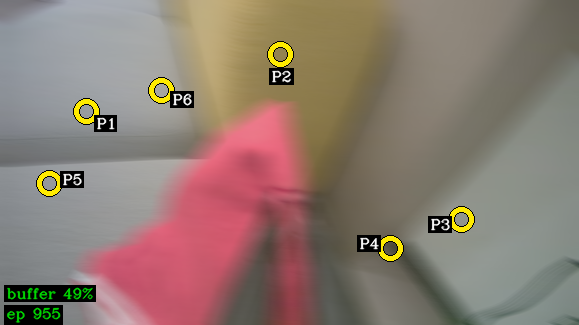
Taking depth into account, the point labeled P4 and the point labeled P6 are 88.5 cm apart.
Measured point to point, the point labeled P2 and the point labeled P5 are 35.4 cm apart.
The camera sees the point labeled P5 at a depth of 24.4 cm.
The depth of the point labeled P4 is 83.8 cm.
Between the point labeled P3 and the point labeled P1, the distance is 91.5 cm.
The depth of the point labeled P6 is 50.0 cm.
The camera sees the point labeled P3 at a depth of 62.6 cm.
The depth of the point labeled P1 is 38.2 cm.
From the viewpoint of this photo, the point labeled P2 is 35.9 cm away.
